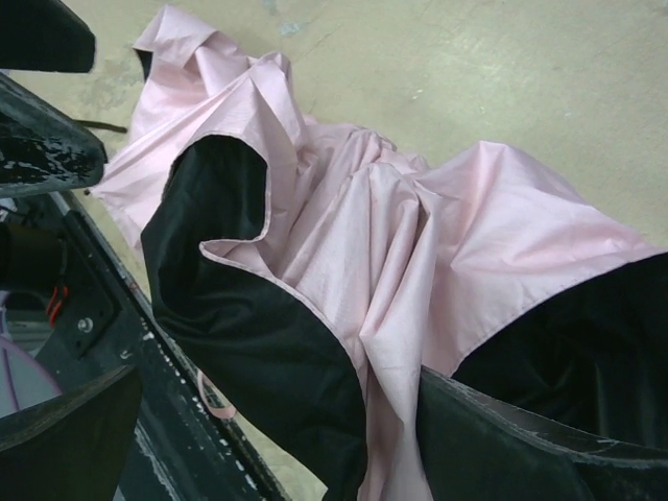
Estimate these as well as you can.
is the fabric at <347, 261> on the gripper's right side

Yes.

What's the remaining forward stroke to the fabric at <347, 261>?

About 0.021 metres.

